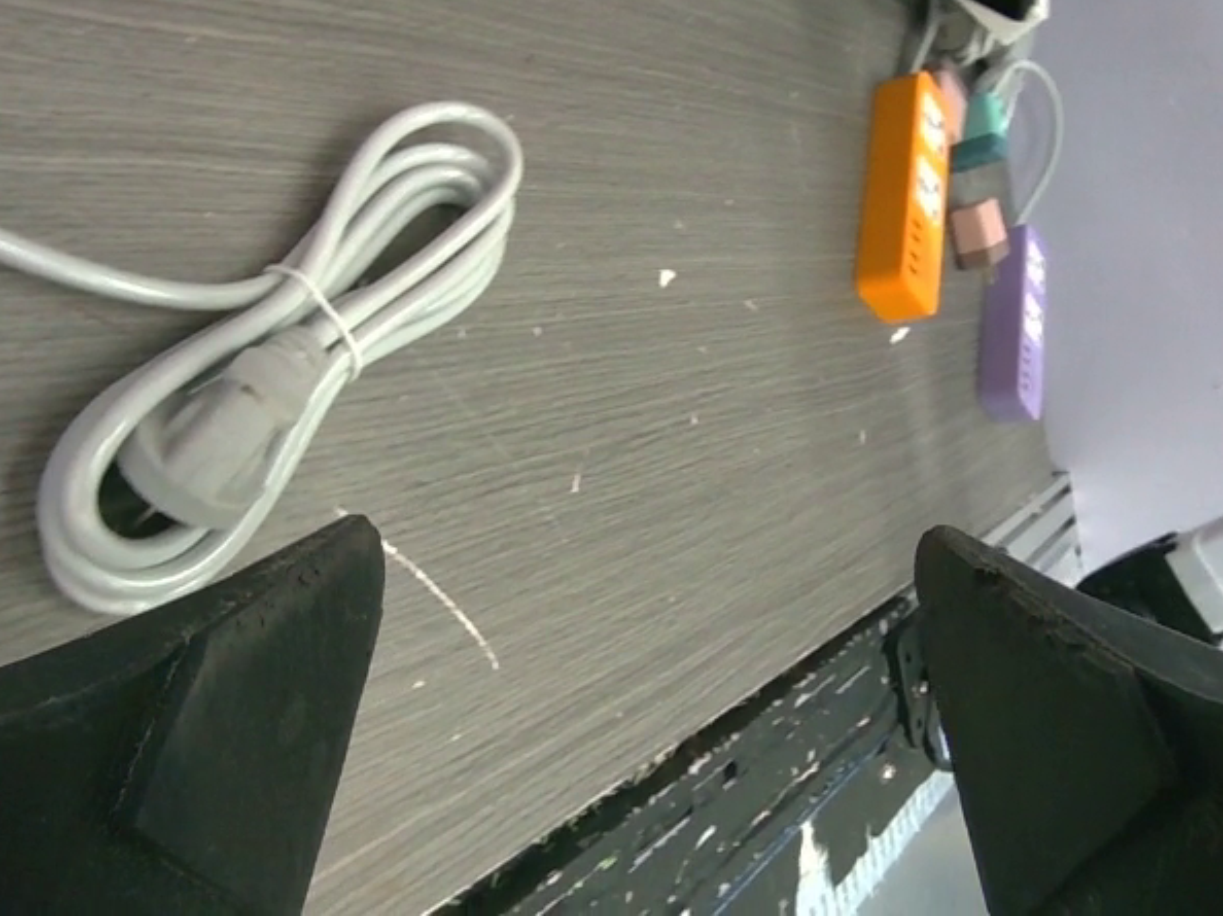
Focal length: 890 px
If the orange socket and the plug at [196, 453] were towed in a line straight toward the camera, would the orange socket be in front?

No.

After turning this image 90 degrees to the right, is the orange socket in the top or bottom half?

Bottom.

From which side of the photo should a sideways-moving cover start so that the orange socket stays visible longer than the plug, left or right?

Left.

Of two statements, 'the plug is left of the centre' and 'the plug is right of the centre', which is false, the second or the first?

The second.

